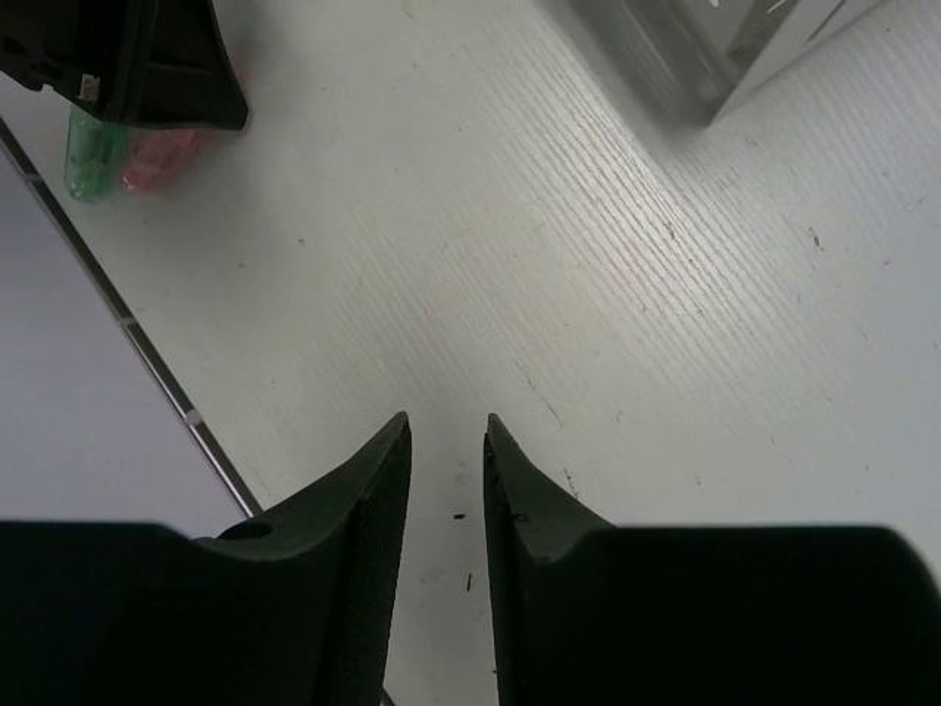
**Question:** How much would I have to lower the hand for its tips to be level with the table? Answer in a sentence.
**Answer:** The tool tip's height over the table is 12.9 cm.

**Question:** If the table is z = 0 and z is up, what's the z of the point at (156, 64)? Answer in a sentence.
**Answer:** The point at (156, 64) is 7.0 cm above the table.

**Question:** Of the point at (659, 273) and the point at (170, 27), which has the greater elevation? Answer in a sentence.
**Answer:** The one that's higher is the point at (170, 27).

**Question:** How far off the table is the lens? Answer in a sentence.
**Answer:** The camera is 27.4 cm above the table.

